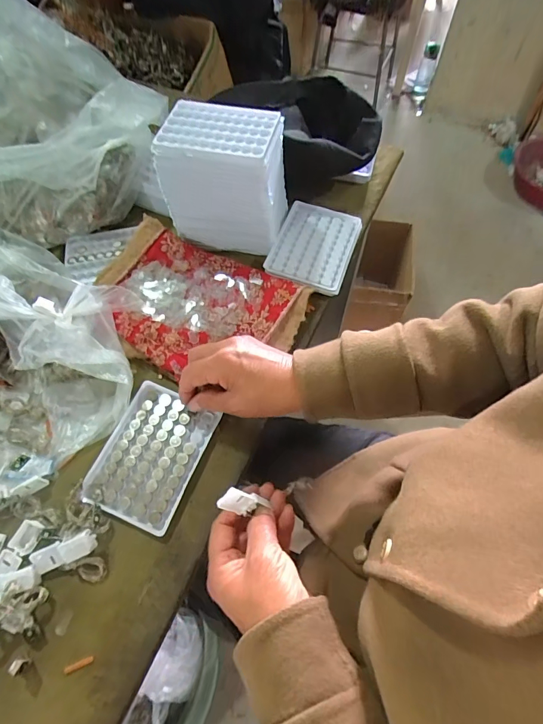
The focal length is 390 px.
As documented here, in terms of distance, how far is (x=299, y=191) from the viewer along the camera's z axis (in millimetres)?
591

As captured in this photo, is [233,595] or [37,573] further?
[37,573]

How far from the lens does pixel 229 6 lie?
82.1 cm

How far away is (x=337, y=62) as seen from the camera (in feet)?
6.449

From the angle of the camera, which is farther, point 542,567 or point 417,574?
point 417,574

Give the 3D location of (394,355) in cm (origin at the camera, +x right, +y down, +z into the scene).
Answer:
(10.1, -0.6, 32.0)

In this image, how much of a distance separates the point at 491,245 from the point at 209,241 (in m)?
1.366

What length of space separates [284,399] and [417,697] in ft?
0.686

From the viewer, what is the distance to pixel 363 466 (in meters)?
0.513

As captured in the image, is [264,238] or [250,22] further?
[250,22]

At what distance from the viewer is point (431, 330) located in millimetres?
337

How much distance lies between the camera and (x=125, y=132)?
0.480 m

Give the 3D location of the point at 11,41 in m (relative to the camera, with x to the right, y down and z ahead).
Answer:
(-0.369, -0.454, 0.553)

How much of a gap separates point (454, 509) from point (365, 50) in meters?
2.407

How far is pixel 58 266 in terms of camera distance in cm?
45.5

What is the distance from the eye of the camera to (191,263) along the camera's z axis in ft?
1.576

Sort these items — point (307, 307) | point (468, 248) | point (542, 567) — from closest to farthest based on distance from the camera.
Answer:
point (542, 567)
point (307, 307)
point (468, 248)

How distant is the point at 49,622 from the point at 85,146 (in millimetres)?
487

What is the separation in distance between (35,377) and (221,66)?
28.59 inches

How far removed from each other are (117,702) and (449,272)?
62.34 inches

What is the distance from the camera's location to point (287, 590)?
0.265 m

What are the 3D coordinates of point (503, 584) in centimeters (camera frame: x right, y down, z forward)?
(10.6, 10.2, 17.8)

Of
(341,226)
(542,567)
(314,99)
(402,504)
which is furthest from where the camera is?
(314,99)
